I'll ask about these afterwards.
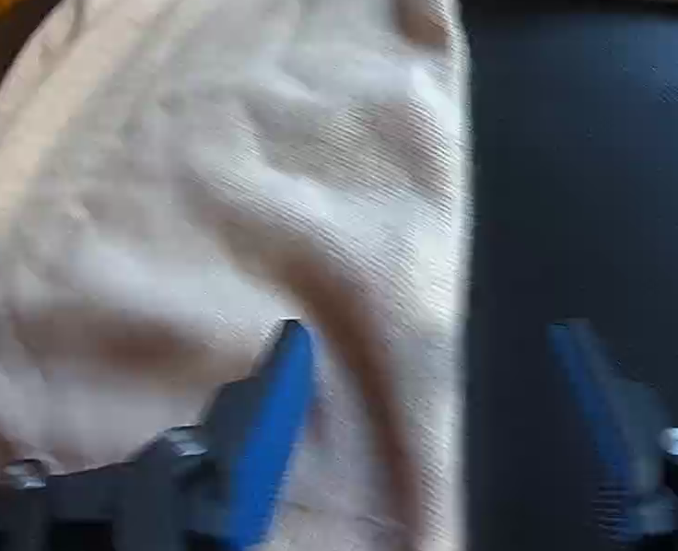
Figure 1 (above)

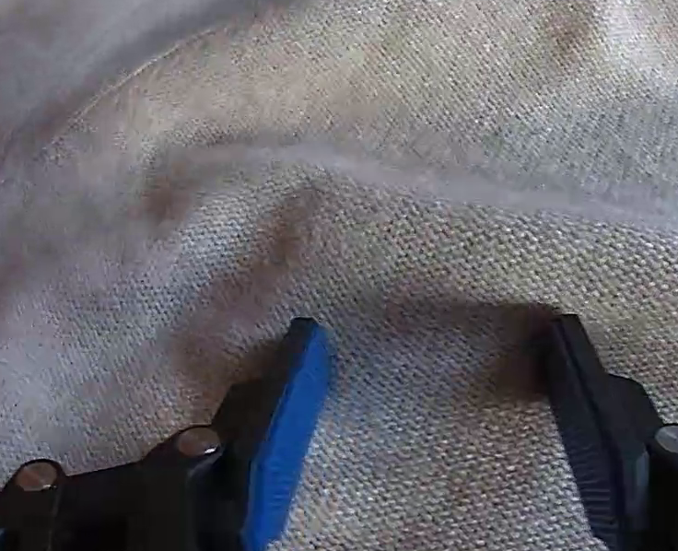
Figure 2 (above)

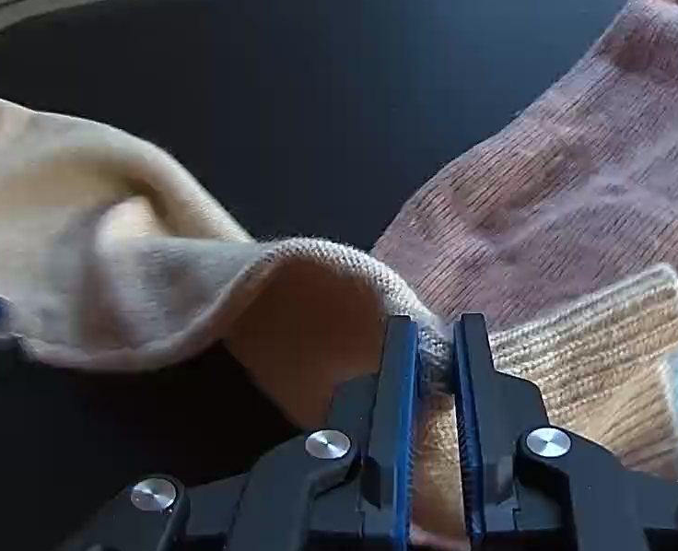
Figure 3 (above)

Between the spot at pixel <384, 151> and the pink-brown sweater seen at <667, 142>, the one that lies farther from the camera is the spot at pixel <384, 151>.
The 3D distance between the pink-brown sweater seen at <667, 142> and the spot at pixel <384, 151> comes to 13 cm.
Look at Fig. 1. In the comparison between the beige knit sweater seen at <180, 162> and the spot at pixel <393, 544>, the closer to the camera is the spot at pixel <393, 544>.
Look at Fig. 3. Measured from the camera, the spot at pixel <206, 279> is 21 cm away.
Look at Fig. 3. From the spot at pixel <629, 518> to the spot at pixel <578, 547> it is 1 cm.
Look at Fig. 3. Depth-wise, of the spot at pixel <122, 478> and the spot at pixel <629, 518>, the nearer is the spot at pixel <629, 518>.
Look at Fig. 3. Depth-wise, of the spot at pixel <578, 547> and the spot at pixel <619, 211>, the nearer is the spot at pixel <578, 547>.
